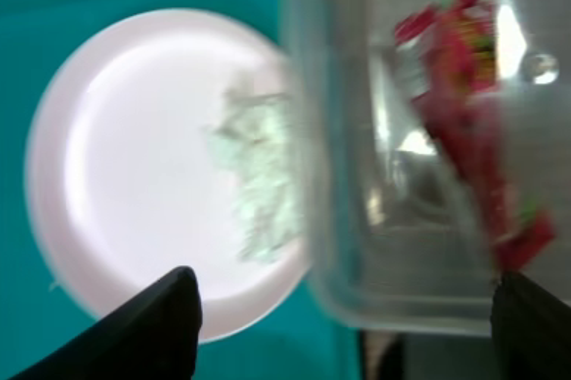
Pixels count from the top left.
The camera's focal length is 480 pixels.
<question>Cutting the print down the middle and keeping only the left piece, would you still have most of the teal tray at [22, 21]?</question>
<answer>yes</answer>
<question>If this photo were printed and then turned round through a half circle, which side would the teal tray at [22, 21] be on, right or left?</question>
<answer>right</answer>
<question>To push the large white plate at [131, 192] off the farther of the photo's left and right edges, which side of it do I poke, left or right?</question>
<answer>left</answer>
